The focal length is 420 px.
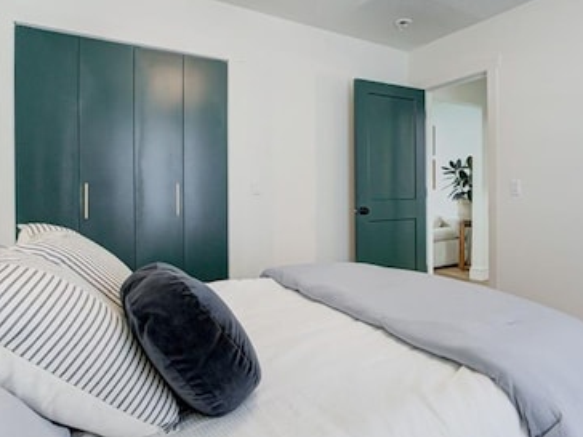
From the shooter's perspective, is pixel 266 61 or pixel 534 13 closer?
pixel 534 13

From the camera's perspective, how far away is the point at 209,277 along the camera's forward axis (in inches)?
128

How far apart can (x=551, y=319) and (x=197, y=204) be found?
2473 mm

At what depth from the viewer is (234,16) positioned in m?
3.22

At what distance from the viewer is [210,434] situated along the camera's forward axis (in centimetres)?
87

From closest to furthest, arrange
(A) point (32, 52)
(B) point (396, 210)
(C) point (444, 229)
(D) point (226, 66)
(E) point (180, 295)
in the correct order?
(E) point (180, 295) → (A) point (32, 52) → (D) point (226, 66) → (B) point (396, 210) → (C) point (444, 229)

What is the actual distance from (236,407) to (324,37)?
10.9 ft

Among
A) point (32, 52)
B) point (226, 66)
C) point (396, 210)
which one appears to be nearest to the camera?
point (32, 52)

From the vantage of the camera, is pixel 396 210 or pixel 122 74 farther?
pixel 396 210

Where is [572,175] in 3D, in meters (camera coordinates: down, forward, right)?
(-0.29, 2.55, 1.89)

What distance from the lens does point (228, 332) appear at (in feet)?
2.96

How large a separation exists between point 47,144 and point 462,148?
5.48m

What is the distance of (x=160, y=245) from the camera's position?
3.10 meters

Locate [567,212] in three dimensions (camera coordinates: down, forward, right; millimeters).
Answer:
(-41, 2598, 1878)

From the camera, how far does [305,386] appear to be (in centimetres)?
100

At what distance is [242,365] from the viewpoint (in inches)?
35.6

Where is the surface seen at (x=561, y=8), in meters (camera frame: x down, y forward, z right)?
(-1.44, 2.54, 1.85)

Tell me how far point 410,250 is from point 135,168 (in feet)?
7.91

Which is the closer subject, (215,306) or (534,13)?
(215,306)

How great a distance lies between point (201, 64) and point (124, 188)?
1.02 metres

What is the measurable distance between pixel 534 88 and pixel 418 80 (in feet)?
4.23

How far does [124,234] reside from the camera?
9.74 ft

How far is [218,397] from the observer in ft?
2.92
